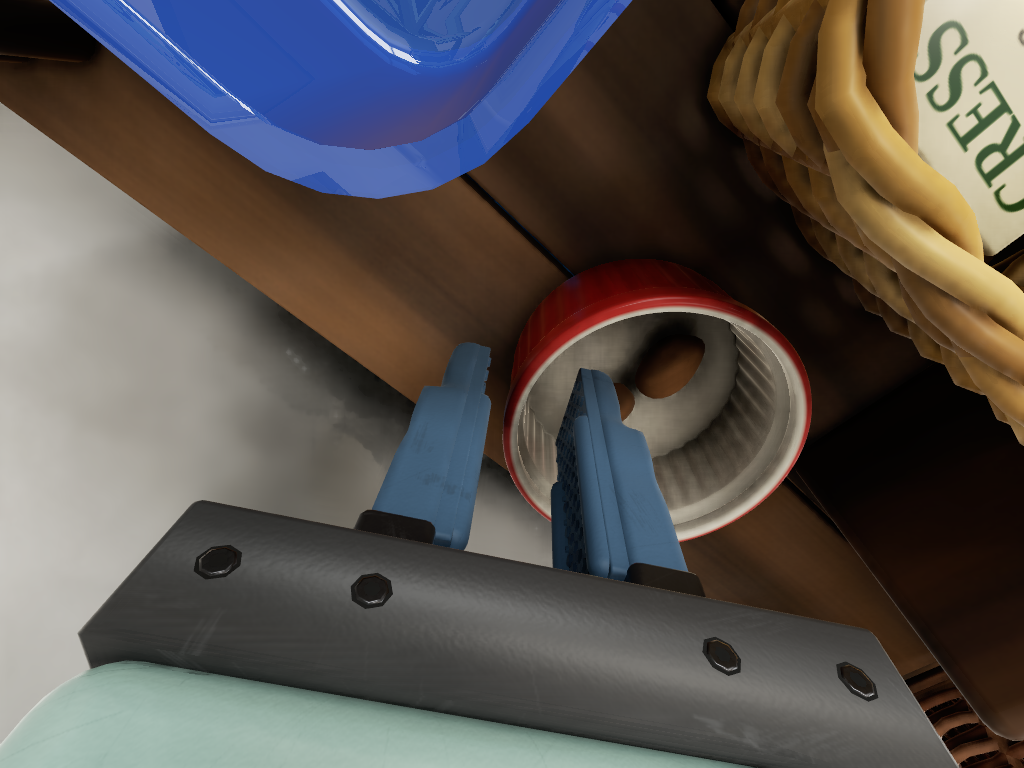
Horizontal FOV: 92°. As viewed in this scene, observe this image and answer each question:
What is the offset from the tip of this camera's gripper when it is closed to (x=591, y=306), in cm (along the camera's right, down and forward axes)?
(1.7, -2.5, -2.0)

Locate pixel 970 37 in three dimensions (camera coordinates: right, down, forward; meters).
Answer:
(0.105, -0.080, 0.113)

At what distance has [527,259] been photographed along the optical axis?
0.168 meters

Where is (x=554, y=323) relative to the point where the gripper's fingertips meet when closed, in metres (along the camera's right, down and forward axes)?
(0.009, -0.022, -0.006)

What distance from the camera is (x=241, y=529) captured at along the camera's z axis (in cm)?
6.1

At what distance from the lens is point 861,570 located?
23.7 cm

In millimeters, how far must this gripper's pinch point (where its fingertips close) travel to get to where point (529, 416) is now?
30

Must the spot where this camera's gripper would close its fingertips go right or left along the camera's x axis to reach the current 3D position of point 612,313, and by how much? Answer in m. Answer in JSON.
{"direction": "right", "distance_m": 0.022}

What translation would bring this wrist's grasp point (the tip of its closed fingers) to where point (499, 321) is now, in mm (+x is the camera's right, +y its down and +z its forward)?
(-9, -26, 26)

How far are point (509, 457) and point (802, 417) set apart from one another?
8.5cm

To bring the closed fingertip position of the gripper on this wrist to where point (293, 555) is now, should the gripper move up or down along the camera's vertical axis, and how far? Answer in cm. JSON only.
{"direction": "down", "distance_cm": 1.7}

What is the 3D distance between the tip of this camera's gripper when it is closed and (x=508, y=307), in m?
0.039

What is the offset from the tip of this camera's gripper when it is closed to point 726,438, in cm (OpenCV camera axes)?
(7.3, 1.6, 2.4)

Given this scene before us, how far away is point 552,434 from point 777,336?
8.9 cm

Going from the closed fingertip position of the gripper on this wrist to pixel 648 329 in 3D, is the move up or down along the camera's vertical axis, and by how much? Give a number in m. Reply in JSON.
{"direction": "up", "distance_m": 0.023}

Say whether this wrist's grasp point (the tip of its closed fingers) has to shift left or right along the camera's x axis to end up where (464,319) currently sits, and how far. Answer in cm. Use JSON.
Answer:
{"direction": "left", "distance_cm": 2.1}

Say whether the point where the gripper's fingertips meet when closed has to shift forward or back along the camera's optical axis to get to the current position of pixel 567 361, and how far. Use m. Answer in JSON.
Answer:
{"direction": "forward", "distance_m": 0.024}

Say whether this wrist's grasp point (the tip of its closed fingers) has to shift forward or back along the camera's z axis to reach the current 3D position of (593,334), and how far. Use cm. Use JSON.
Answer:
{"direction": "forward", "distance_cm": 1.9}

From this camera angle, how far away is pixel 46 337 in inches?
7.79

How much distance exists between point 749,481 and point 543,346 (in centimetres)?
8.5
